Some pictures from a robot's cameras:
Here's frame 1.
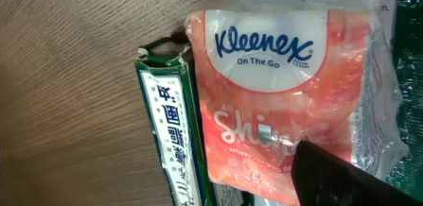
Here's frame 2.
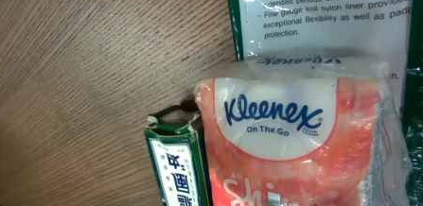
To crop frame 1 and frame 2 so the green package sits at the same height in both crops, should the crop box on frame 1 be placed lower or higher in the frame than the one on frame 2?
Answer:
higher
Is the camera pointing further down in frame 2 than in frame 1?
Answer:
no
